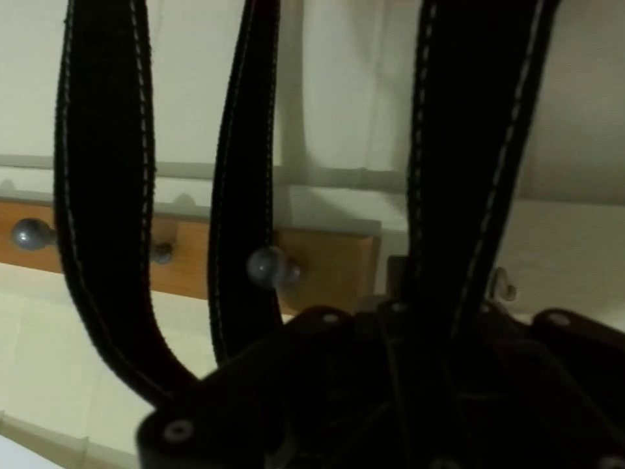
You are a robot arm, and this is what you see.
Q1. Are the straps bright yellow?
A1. No, they're black.

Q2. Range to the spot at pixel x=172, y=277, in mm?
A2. 262 mm.

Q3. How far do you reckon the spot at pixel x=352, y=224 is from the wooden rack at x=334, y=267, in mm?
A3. 25 mm.

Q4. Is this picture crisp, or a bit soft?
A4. It's a bit soft and slightly blurry, with the dark areas showing little detail.

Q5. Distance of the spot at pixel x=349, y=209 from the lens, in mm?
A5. 235 mm.

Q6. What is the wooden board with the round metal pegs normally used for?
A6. Hanging things up

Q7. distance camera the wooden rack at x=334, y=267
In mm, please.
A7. 221 mm.

